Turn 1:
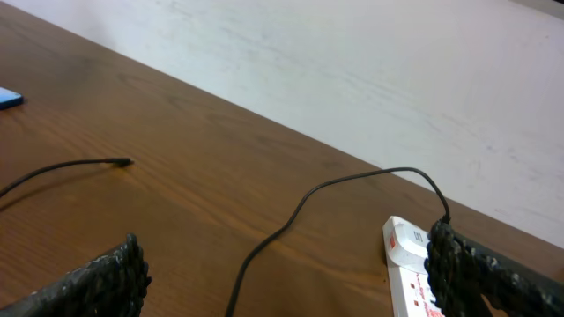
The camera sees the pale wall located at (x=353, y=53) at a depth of 53 cm.
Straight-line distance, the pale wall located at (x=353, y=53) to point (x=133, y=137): 41 cm.
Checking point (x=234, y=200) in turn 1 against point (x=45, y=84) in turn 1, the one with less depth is point (x=234, y=200) in turn 1.
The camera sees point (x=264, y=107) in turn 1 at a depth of 62 cm.
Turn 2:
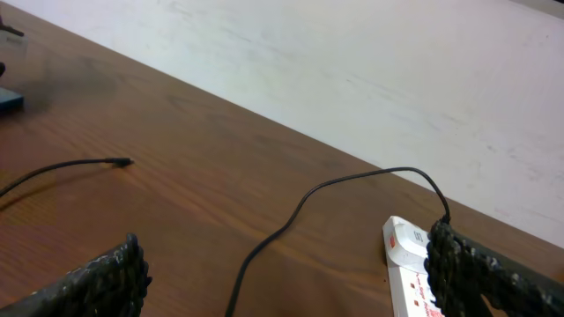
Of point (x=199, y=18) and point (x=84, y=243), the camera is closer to point (x=84, y=243).
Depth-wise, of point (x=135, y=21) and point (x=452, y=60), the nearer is point (x=452, y=60).
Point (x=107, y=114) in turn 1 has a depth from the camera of 44 cm.
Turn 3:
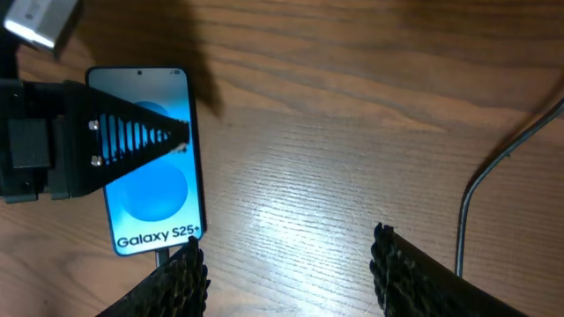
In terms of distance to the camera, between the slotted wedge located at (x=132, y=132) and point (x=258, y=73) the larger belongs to point (x=258, y=73).
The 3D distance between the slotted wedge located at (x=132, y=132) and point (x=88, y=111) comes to 3 cm.
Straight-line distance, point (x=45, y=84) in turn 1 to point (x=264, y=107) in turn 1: 38 cm.
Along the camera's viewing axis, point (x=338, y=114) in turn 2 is 59 cm out.
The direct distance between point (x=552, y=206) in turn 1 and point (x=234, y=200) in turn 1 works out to 63 cm.
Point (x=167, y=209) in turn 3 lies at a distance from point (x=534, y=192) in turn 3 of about 28 cm.
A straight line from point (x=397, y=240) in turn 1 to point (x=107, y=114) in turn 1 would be 45 cm long.
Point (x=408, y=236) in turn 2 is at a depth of 33 cm.
